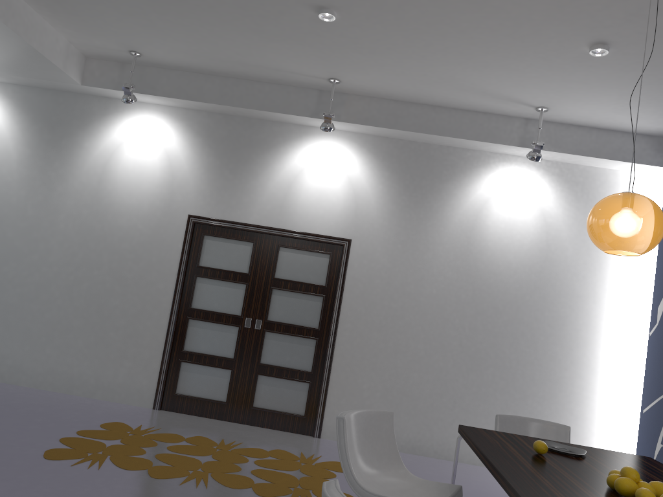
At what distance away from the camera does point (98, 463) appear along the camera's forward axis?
4058 mm

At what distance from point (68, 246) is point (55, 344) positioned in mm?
1040

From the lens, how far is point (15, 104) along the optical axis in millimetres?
6339

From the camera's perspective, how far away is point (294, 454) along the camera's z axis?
200 inches

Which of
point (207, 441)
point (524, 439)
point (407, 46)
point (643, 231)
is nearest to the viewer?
point (643, 231)

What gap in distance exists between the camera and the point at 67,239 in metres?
6.16

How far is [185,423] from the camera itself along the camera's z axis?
219 inches

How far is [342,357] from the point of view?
591cm

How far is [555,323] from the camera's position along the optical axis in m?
5.84

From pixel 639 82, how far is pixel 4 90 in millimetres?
6347

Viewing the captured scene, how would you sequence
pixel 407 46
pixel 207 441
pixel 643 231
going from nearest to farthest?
1. pixel 643 231
2. pixel 407 46
3. pixel 207 441

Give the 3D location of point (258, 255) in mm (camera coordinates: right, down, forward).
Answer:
(-777, 72, 6071)

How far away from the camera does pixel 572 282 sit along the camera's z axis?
5876mm

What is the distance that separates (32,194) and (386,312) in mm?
4021

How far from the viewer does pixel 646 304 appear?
19.1ft

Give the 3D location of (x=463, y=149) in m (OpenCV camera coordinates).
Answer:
(1.40, -1.04, 6.06)

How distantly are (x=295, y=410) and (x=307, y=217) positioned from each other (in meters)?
2.01

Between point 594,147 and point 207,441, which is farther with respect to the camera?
point 594,147

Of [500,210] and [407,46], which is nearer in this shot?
[407,46]

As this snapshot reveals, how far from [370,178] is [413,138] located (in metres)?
0.61

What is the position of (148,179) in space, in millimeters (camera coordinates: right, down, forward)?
(-1971, -743, 6186)

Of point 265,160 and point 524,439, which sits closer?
point 524,439

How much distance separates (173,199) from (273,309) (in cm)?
159
